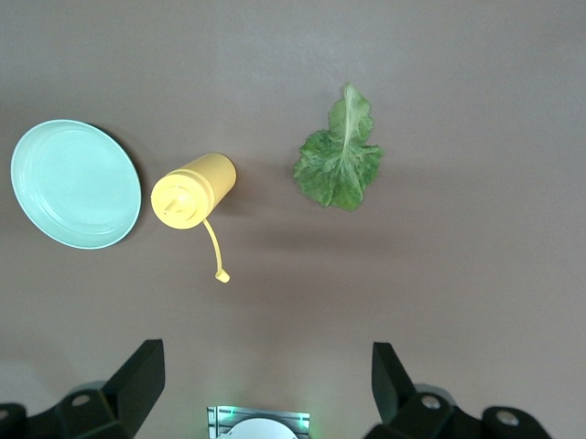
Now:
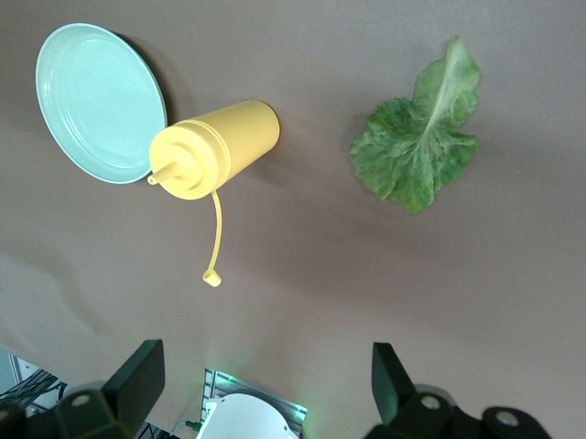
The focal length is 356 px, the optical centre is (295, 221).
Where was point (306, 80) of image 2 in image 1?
[249, 130]
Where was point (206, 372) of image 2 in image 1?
[208, 412]
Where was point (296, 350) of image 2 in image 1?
[287, 359]
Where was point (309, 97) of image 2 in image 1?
[253, 142]
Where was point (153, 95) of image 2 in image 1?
[124, 165]
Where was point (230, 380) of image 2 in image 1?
[232, 412]
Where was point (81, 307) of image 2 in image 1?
[68, 388]
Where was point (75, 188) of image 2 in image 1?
[53, 266]
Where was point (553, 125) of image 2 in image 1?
[424, 128]
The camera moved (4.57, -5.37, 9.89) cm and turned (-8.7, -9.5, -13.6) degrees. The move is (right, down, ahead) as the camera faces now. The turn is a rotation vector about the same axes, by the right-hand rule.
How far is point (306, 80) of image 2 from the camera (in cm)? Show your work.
Match in image 1: (249, 130)
Lens distortion: small
Without the rotation = (249, 130) rotated by (8.7, 9.5, 13.6) degrees = (337, 69)
Parallax in x = 337 − 306 = 31 px
Pixels from centre = 337 − 295 = 42 px
Depth = (focal length × move right − pixels from centre × move ahead) / parallax = (356 × 4.57 − 42 × 9.89) / 31 = (1626.92 − 415.38) / 31 = 1211.54 / 31 = 39.1 cm
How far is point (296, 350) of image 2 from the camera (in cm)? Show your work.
Match in image 1: (287, 359)
Lens distortion: small
Without the rotation = (287, 359) rotated by (8.7, 9.5, 13.6) degrees = (320, 302)
Parallax in y = 302 − 350 = -48 px
Pixels from centre = 302 − 221 = 81 px
Depth = (focal length × move down − pixels from centre × move ahead) / parallax = (356 × (-5.37) − 81 × 9.89) / (-48) = (-1911.72 − 801.09) / (-48) = -2712.81 / (-48) = 56.5 cm
